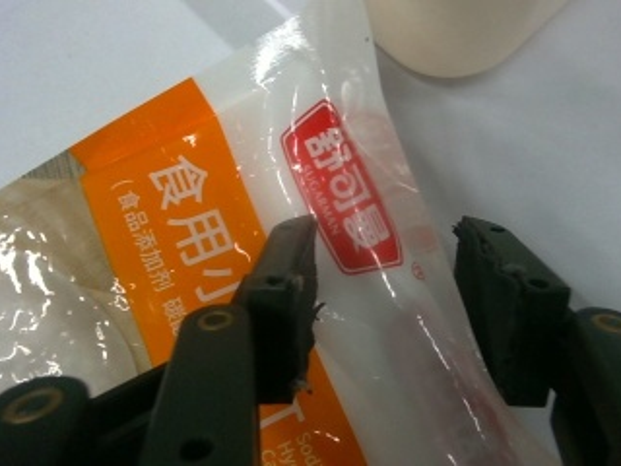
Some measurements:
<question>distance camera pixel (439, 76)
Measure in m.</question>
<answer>Around 0.126 meters.</answer>
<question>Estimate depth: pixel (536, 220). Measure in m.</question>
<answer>Around 0.113 meters.</answer>
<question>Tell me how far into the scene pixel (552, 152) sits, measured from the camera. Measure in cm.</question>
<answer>Around 11.6 centimeters.</answer>
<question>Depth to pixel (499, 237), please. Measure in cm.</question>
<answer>Around 8.3 centimeters.</answer>
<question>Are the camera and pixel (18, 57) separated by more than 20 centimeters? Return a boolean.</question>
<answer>False</answer>
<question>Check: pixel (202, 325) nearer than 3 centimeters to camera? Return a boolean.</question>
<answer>False</answer>
